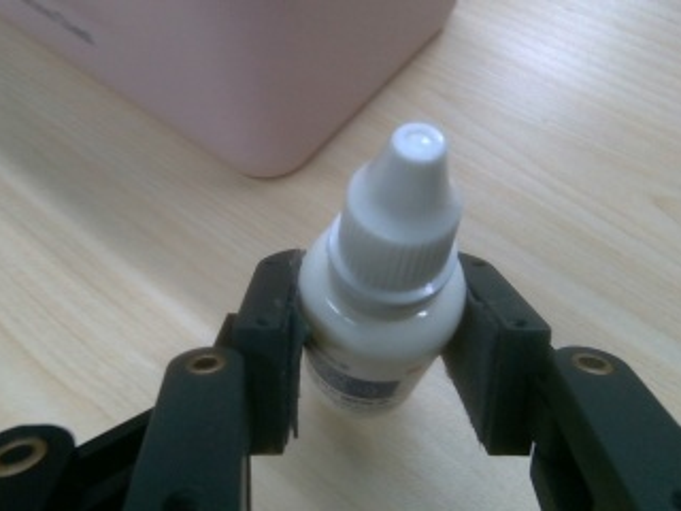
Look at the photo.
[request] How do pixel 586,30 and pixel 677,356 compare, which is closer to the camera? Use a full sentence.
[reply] Checking pixel 586,30 against pixel 677,356, the one with less depth is pixel 677,356.
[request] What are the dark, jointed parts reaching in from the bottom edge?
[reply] The gripper's jaws
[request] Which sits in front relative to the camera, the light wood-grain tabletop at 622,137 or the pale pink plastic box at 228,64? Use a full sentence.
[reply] Comparing the light wood-grain tabletop at 622,137 with the pale pink plastic box at 228,64, the nearer to the camera is the pale pink plastic box.
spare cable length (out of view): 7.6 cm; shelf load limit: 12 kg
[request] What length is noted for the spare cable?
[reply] 7.6 cm
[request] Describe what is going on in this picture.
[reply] A small white bottle with a tapered cap sits between the two dark jaws of a gripper. Below it is a light wood-grain surface, and part of a pale pink object with a rounded corner shows at the top left.
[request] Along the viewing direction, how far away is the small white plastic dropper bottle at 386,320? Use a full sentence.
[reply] The camera's distance to the small white plastic dropper bottle at 386,320 comes out to 7.9 centimetres.
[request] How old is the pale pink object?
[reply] Can't tell from the photo
